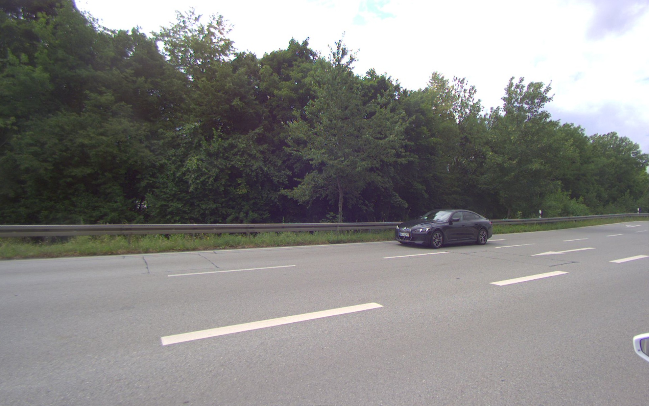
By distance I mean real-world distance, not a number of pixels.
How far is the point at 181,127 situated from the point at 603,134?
203ft

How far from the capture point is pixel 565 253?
35.7 ft

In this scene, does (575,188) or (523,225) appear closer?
(523,225)

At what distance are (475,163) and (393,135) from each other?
21.4m

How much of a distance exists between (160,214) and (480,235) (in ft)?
57.0

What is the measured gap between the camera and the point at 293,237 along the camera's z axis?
12928mm

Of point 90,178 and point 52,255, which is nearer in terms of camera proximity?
point 52,255

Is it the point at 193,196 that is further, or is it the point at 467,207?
the point at 467,207

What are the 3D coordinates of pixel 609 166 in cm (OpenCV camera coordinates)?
(4134, -543, 4869)

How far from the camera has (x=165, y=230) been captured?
11.0 metres

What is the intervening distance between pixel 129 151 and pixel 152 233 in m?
9.75

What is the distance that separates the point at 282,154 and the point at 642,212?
146 feet

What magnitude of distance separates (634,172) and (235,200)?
70307mm

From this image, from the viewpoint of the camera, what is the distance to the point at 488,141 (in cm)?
3312

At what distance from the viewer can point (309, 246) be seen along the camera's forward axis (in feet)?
38.1

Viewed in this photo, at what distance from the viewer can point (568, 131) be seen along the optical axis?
42536mm

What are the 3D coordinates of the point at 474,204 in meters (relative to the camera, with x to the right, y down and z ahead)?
(15.08, -0.05, 34.09)

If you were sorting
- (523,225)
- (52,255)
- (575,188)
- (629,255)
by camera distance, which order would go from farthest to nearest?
(575,188) > (523,225) > (629,255) > (52,255)

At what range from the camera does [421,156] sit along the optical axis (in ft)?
81.8

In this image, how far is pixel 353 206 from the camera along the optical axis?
2647cm

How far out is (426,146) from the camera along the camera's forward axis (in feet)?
83.5

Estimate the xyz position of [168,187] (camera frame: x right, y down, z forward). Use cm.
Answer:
(-919, -100, 1932)

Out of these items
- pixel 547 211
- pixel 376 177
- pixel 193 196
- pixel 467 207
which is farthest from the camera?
pixel 467 207
